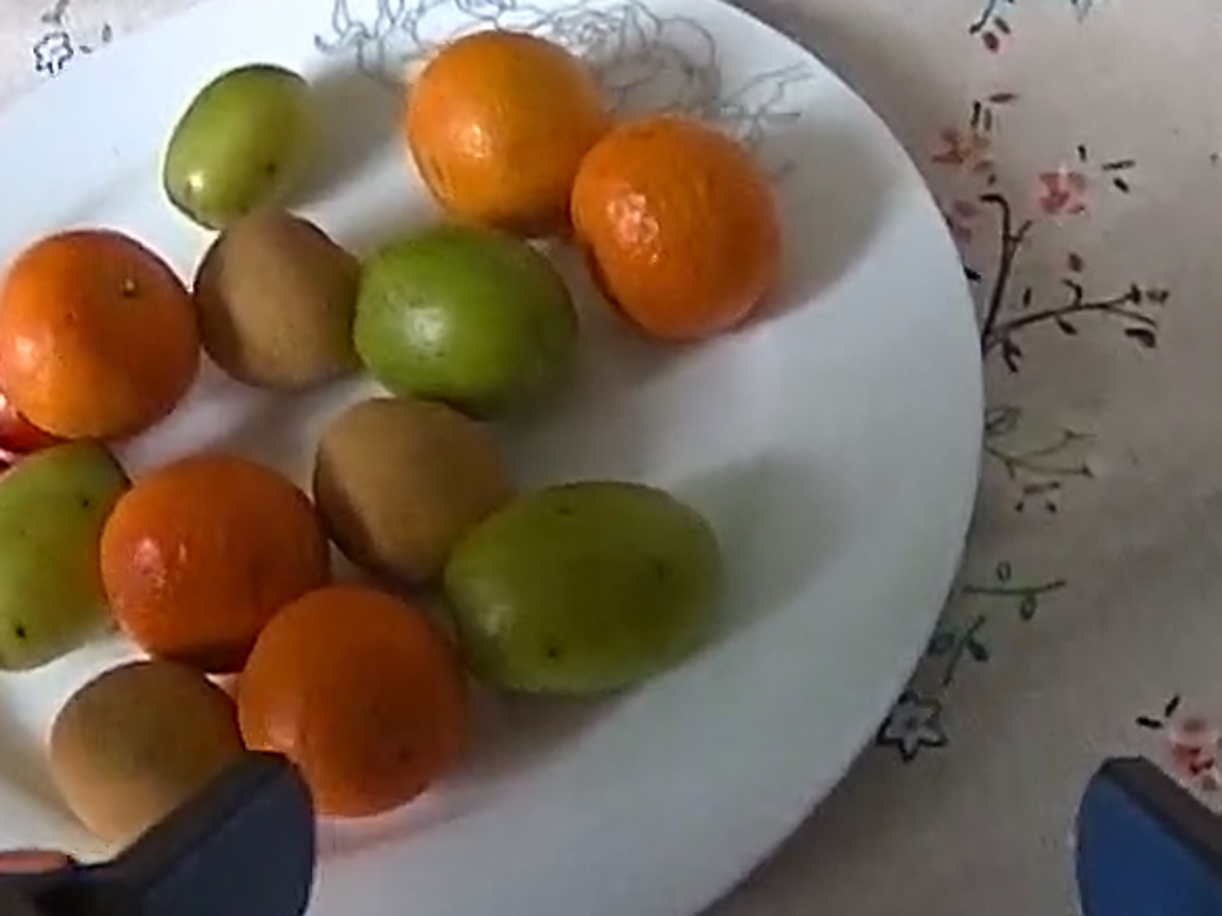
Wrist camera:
Estimate one of the fruits's real width, not how big it looks in the image.
[A] 4.8 centimeters
[B] 2.4 centimeters
B
How far does the fruits lie from the point of view of this shot?
[A] 11.1 centimeters
[B] 40.9 centimeters
[C] 21.3 centimeters
[D] 78.5 centimeters
C
How much distance separates the camera from the spotted green fruit?
[A] 11.7 centimeters
[B] 20.8 centimeters
[C] 36.8 centimeters
B
